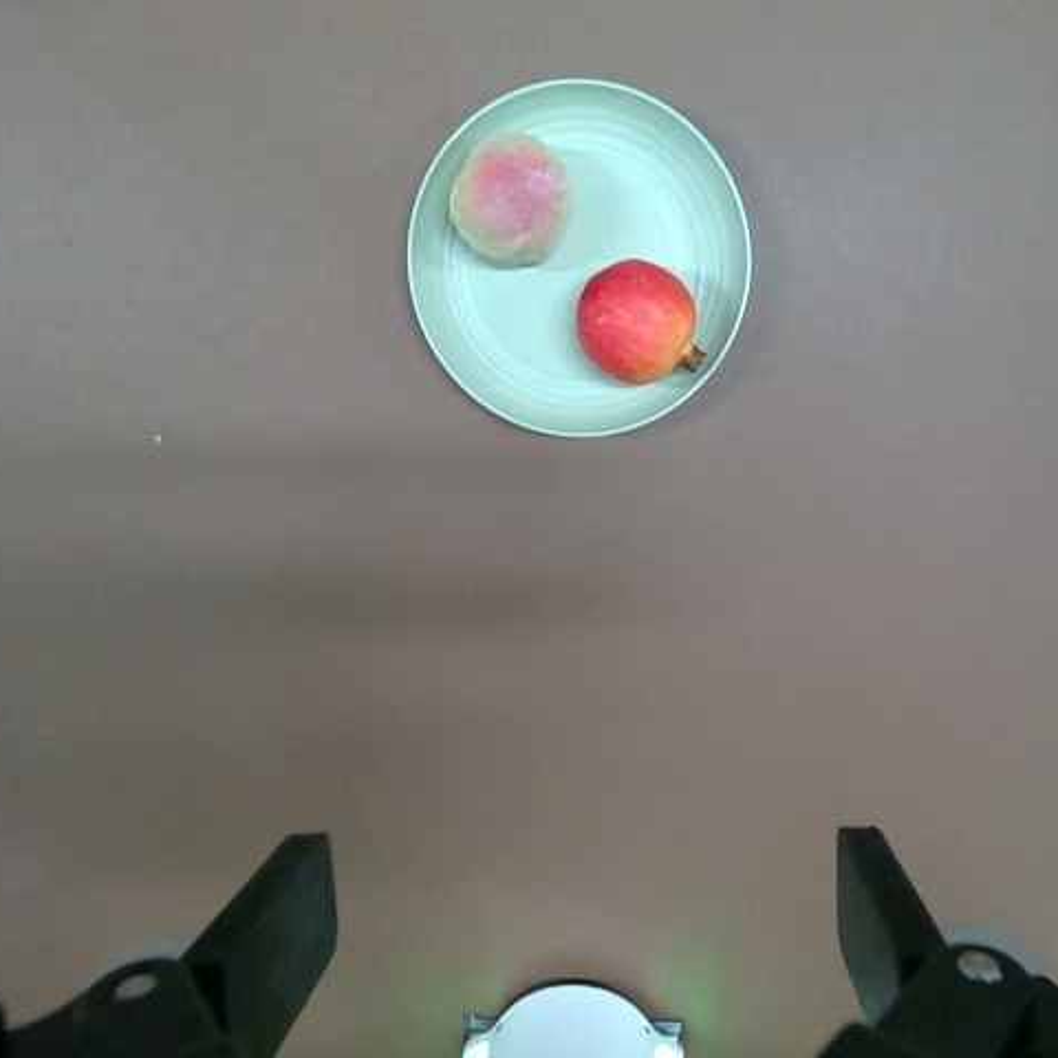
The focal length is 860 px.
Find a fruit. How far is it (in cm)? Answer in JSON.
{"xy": [633, 307], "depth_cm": 51.6}
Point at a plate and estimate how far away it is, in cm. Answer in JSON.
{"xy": [653, 197], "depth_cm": 56.6}
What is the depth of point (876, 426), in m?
0.603
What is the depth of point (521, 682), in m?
0.645
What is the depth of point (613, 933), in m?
0.692
